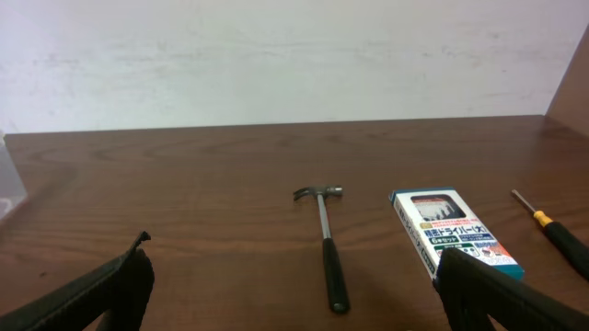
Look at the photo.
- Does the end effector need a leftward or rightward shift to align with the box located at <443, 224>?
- right
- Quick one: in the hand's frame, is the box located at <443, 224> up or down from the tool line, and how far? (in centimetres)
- down: 11.9 cm
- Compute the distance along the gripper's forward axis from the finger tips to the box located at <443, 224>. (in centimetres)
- about 19.1 cm
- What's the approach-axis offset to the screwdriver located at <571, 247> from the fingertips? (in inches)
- about 6.6 in
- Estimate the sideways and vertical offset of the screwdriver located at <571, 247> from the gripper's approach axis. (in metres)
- right: 0.281 m and down: 0.129 m
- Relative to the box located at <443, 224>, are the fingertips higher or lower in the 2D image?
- lower
